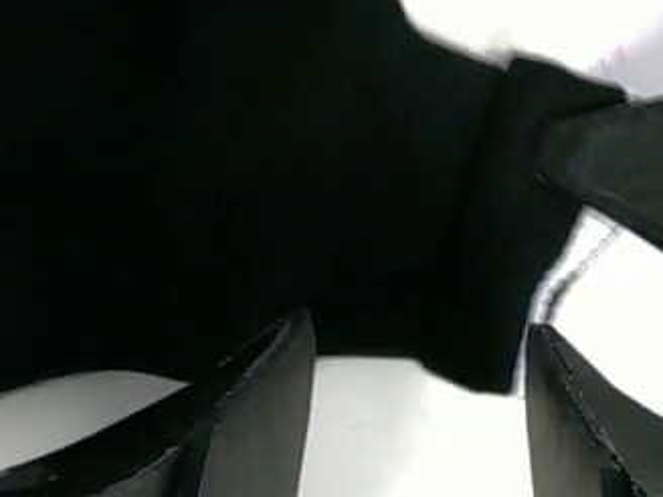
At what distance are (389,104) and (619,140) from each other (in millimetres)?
49

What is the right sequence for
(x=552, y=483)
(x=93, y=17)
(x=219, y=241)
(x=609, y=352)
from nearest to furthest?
(x=552, y=483) → (x=93, y=17) → (x=219, y=241) → (x=609, y=352)

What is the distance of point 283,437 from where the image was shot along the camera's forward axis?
0.412 ft

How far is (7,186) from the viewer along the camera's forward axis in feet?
0.421

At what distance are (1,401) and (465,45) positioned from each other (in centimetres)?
11.7

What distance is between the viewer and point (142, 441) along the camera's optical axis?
0.091m

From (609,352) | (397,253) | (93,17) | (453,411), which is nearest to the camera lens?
(93,17)

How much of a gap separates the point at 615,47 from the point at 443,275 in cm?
8.2

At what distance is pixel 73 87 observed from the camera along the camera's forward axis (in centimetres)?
12.9

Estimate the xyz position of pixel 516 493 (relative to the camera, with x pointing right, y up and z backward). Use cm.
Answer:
(5.6, -7.5, -23.4)

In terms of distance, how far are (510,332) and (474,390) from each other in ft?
0.058

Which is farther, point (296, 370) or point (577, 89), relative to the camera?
point (577, 89)

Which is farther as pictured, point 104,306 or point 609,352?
point 609,352

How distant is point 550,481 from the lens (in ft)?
0.347

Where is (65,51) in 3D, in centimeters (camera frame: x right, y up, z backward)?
(-4.0, 3.0, -12.7)

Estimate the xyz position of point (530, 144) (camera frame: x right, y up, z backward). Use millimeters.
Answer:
(44, 23, -171)

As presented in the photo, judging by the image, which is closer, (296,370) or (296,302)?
(296,370)

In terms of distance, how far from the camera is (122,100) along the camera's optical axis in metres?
0.134

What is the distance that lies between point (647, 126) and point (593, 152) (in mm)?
13

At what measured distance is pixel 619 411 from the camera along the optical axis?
0.308ft

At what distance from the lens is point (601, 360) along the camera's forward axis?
241mm

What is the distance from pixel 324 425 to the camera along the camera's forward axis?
0.606 ft

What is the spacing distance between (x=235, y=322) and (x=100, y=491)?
0.285ft
